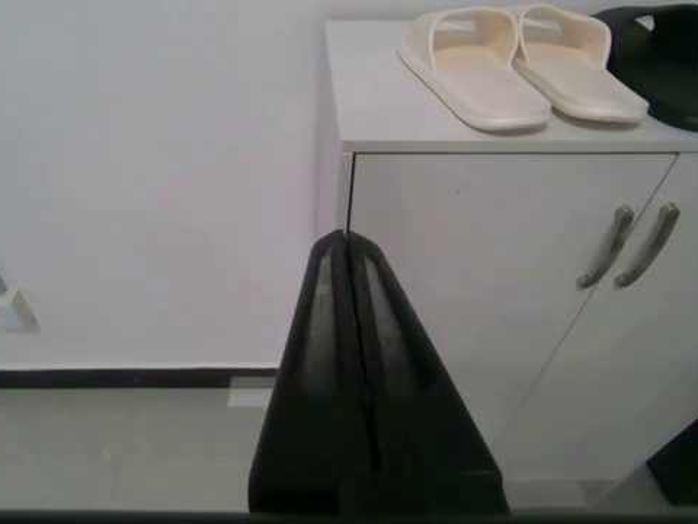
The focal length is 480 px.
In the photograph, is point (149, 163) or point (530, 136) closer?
point (530, 136)

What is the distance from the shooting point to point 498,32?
400 millimetres

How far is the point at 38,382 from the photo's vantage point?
869 millimetres

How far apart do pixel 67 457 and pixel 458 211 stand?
84.0 cm

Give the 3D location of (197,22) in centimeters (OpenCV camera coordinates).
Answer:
(-16.5, -25.9, 50.2)

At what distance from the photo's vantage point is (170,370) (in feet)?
2.906

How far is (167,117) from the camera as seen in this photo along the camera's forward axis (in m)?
0.560

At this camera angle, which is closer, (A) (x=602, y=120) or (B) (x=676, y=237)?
(A) (x=602, y=120)

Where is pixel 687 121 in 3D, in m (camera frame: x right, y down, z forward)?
(0.241, -0.100, 0.363)

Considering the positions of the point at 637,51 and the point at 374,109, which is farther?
the point at 637,51

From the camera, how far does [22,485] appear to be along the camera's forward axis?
2.537 feet

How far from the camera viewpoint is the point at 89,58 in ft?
1.661

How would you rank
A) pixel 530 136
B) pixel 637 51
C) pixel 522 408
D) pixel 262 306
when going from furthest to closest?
1. pixel 262 306
2. pixel 522 408
3. pixel 637 51
4. pixel 530 136

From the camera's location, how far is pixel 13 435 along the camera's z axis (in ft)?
2.698

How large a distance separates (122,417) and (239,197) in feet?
1.741

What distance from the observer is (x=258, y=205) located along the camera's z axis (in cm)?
65.7

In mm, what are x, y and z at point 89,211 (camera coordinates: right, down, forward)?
(-365, -71, 635)

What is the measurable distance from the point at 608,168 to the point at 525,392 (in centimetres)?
30.0

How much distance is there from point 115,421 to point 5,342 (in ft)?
0.805

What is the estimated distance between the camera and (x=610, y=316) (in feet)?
1.577

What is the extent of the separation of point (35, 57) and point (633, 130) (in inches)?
23.00

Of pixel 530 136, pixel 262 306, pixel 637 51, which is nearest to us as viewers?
pixel 530 136

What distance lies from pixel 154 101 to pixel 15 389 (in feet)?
2.304
